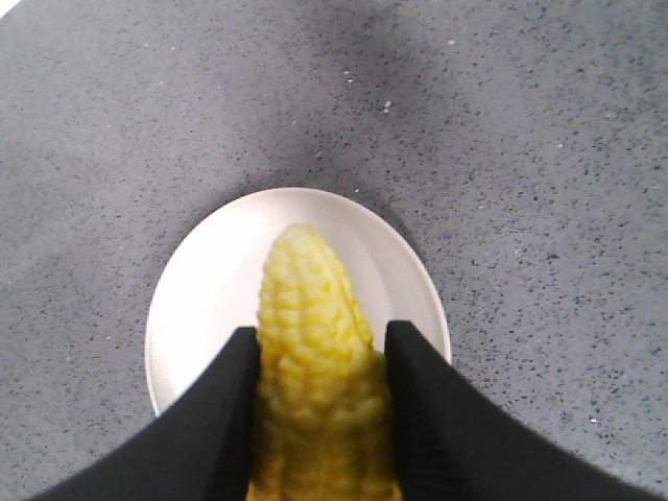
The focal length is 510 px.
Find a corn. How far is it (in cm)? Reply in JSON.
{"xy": [324, 418], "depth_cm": 9.0}
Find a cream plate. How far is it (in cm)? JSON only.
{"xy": [207, 289], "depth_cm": 35.0}
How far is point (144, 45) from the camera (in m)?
0.408
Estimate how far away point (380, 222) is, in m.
0.302
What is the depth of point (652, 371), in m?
0.271
